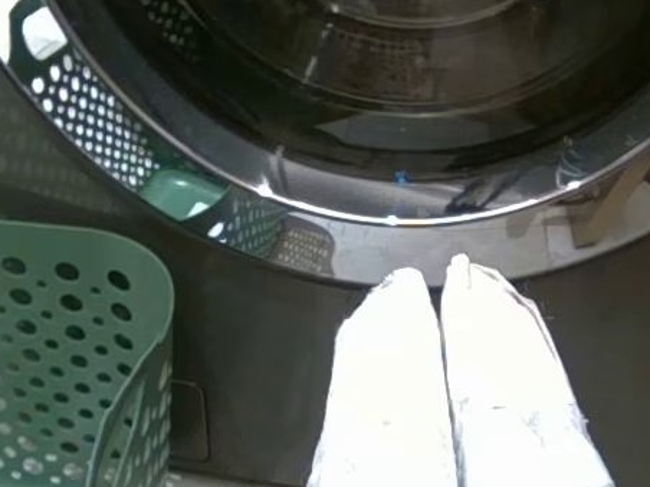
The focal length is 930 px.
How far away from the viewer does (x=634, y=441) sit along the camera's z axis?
2.552ft

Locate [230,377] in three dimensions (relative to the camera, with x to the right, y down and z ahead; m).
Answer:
(-0.078, 0.112, 0.780)

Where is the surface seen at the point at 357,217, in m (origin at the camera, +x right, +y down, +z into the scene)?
(0.022, -0.016, 0.614)

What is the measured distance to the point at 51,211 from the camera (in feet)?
2.293

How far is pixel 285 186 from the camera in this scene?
2.028 ft

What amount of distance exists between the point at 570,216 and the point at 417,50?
0.142 m

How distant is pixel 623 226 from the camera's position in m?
0.593

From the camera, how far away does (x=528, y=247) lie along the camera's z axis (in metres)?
0.609

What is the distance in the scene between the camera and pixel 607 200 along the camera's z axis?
1.903 feet

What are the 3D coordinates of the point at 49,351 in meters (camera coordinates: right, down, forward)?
(-0.219, 0.087, 0.750)

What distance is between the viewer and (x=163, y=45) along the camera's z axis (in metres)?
0.588

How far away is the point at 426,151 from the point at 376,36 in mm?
85

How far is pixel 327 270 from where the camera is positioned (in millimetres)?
655

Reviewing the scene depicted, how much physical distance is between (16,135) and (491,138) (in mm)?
323

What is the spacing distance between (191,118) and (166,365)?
173 mm

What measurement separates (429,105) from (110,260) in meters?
0.263

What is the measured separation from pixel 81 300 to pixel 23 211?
0.254 feet

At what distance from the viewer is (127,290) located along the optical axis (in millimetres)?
700
